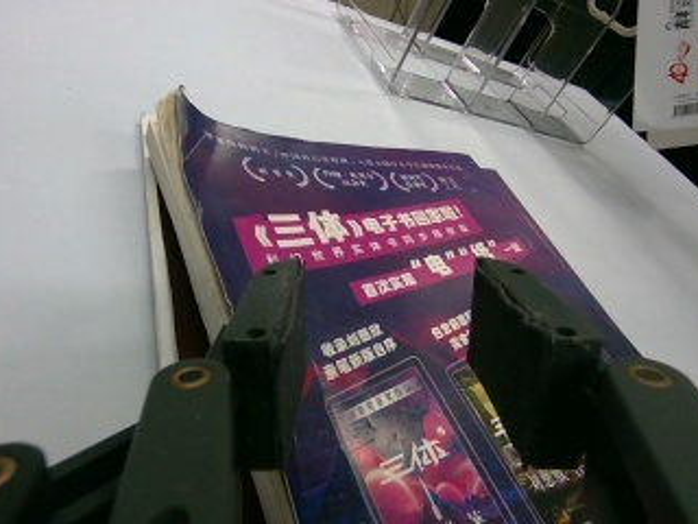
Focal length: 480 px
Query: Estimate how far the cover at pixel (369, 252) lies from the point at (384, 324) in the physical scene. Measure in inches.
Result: 1.4
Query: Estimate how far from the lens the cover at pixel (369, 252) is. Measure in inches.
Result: 7.4
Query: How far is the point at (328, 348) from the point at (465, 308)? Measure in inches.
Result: 2.6
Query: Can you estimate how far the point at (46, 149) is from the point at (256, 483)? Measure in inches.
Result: 6.0
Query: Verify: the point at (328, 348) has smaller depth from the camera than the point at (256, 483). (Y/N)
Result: N
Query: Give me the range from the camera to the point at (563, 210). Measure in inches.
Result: 13.6
